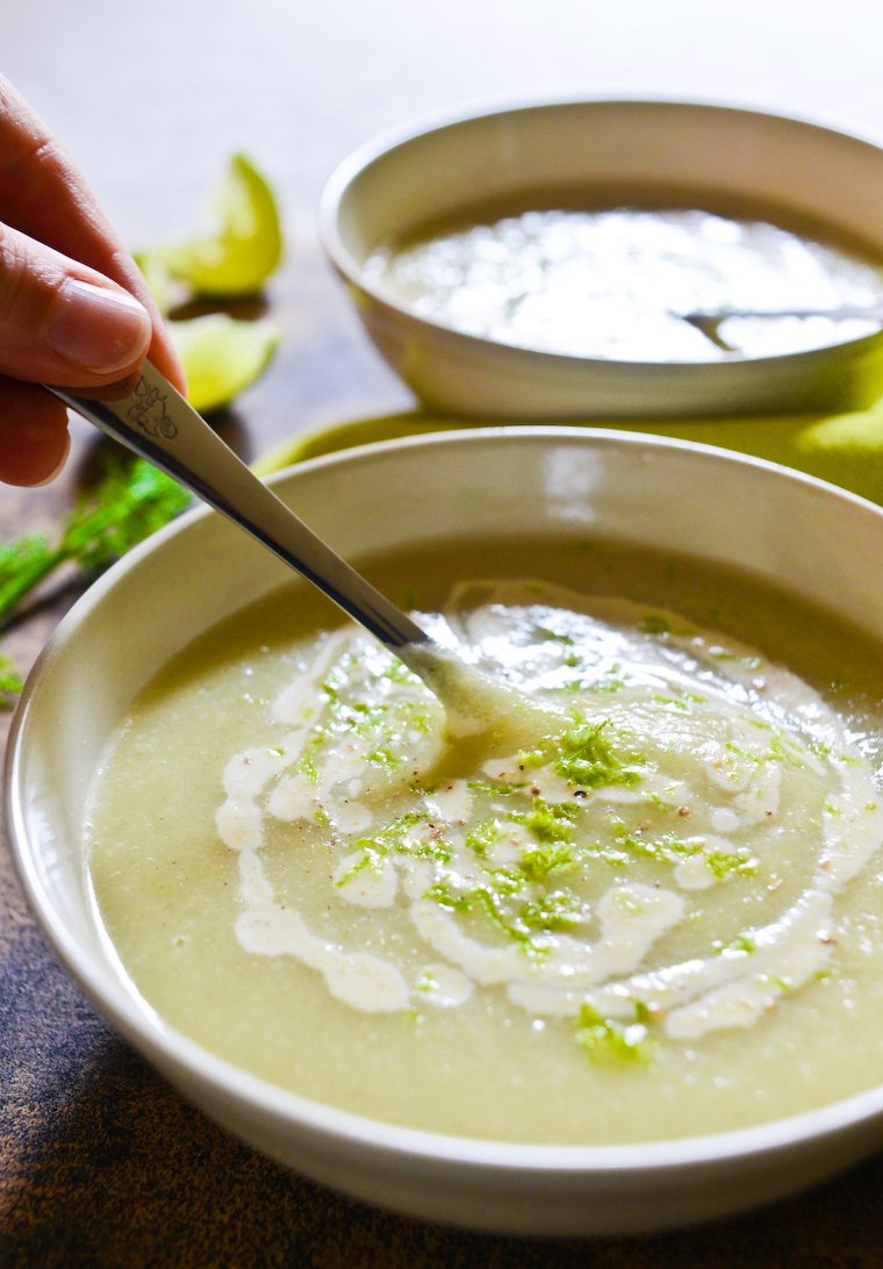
From the camera's viewpoint, the farther of the lime slice @ x=232, y=237 and the metal spoon @ x=289, y=538 is the lime slice.
Seen from the camera, the surface at x=677, y=166 lies at a depth of 55.7 cm.
The image puts the surface at x=733, y=153 at a depth of 54.7 cm.
The estimated depth of the surface at x=754, y=378 from the camera is 42.2 cm.
Measured from the camera, the surface at x=424, y=860 is 33.9 cm away.
Measured in 3D, the distance from the metal spoon @ x=289, y=538 to the lime slice @ x=232, y=237 is 22.5 cm.
The real-world distance between the surface at x=733, y=153 and the surface at x=424, y=860 is approximately 28.3 cm.
